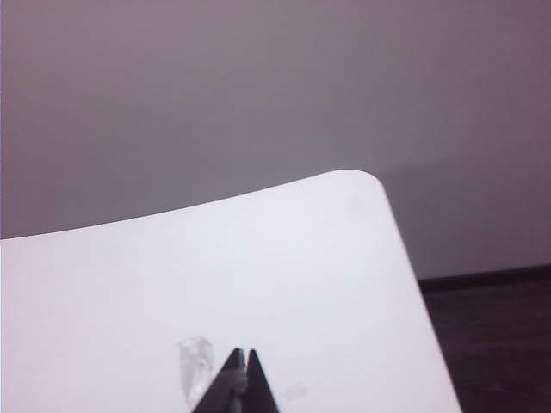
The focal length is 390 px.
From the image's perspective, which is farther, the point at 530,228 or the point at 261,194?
the point at 530,228

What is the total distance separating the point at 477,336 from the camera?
107.3cm

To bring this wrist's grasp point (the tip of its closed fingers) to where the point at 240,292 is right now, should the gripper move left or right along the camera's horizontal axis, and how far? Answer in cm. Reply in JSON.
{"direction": "left", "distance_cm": 2.9}

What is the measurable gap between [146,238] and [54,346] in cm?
14.5

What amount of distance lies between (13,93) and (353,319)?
785mm

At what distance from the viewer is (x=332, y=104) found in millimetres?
775

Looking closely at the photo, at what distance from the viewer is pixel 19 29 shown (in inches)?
26.89

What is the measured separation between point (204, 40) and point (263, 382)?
710 mm

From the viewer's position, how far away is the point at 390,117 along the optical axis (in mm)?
793

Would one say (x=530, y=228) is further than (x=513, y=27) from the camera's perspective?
Yes

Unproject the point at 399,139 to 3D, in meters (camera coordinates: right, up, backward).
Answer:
(0.252, 0.138, -0.826)

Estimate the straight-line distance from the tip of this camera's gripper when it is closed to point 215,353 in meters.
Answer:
0.252

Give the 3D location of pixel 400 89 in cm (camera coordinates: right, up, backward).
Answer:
(23.1, 22.3, -75.4)

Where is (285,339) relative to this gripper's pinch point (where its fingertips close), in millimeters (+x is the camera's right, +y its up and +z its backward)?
(13, -74, -228)

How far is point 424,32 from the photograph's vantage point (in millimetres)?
688

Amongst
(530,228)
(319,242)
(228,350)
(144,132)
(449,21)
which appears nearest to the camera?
(228,350)

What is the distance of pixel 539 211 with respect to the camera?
0.963 metres

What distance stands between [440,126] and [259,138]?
1.223ft

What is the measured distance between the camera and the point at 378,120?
796 millimetres

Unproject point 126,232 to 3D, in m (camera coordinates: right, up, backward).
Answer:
(-0.189, -0.034, -0.484)

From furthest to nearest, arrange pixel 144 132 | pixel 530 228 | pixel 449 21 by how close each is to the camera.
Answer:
pixel 530 228 → pixel 144 132 → pixel 449 21

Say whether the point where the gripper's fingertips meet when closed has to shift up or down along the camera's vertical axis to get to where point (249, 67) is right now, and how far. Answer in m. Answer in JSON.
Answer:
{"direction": "up", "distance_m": 0.293}

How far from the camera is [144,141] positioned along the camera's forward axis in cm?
82.9

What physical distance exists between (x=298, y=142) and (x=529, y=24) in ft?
1.502

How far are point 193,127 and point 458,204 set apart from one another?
64.4 cm

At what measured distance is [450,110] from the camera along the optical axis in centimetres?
78.3

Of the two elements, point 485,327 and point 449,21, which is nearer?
point 449,21
